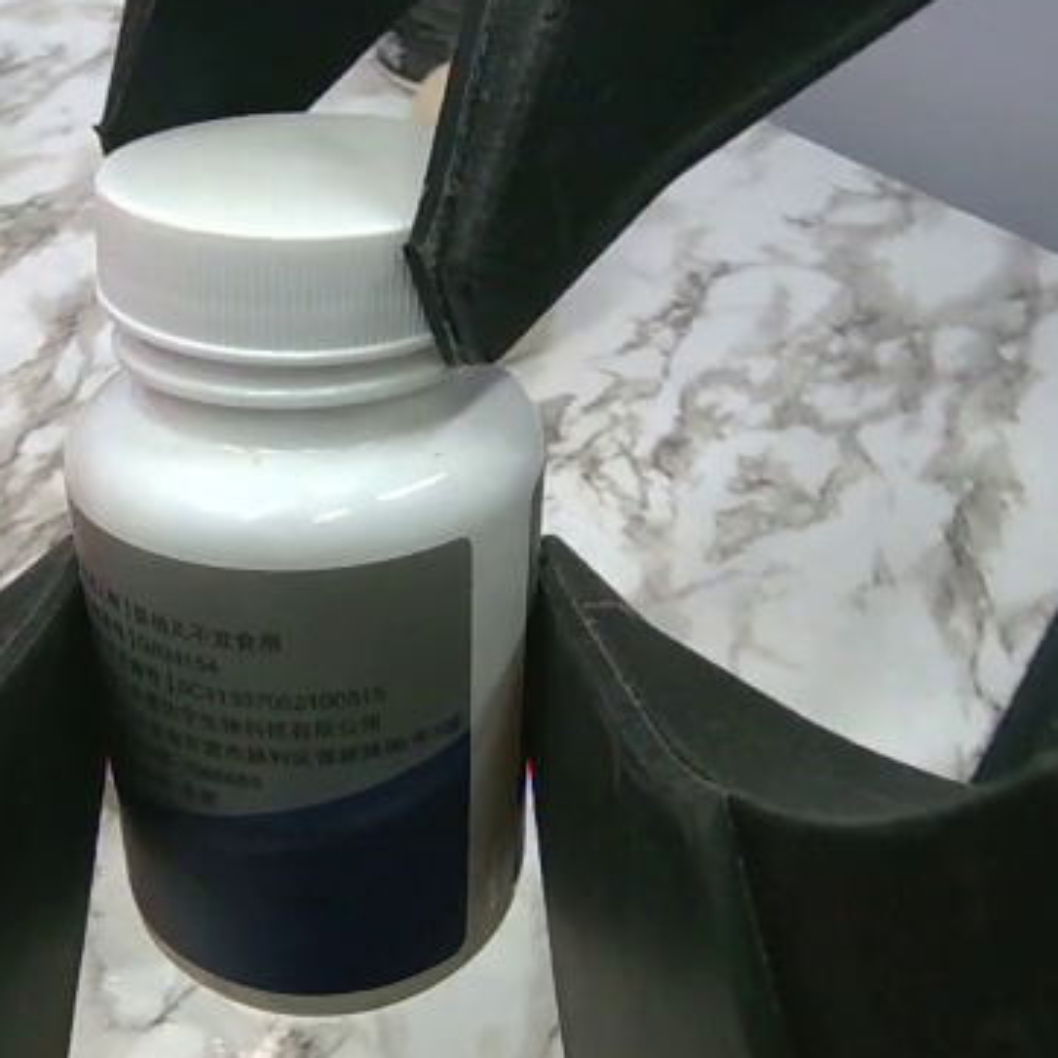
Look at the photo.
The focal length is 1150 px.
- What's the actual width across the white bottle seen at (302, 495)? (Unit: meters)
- Just about 0.044 m.
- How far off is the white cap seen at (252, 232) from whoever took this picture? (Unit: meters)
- It's roughly 0.093 m from the lens.
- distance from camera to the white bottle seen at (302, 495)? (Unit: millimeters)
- About 99 mm.
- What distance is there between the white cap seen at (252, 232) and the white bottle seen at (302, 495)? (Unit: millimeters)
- ~23 mm
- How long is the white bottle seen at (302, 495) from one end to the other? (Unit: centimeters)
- Roughly 9.7 cm.
